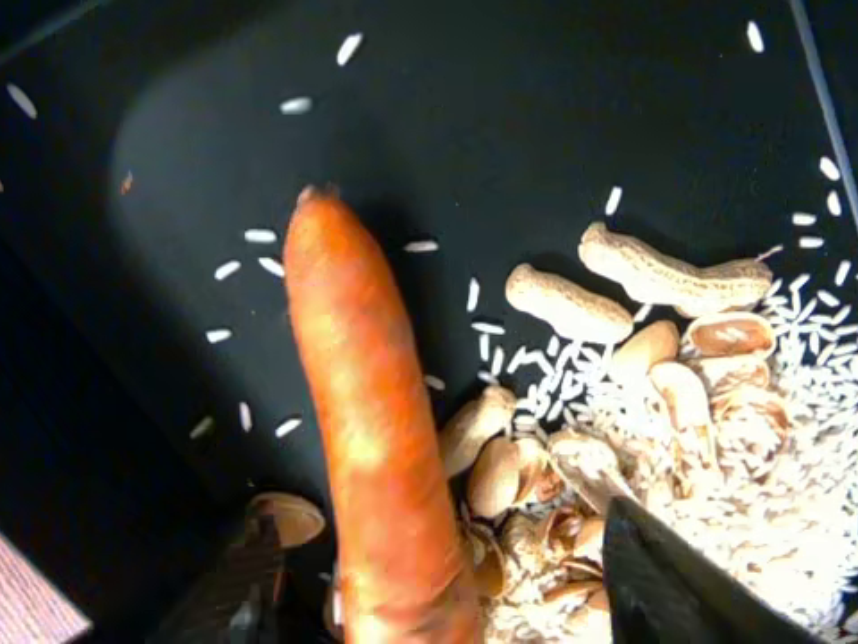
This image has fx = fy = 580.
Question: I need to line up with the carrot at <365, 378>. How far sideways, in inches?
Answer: left: 0.6 inches

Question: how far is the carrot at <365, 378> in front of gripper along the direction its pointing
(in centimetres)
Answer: 2.2 centimetres

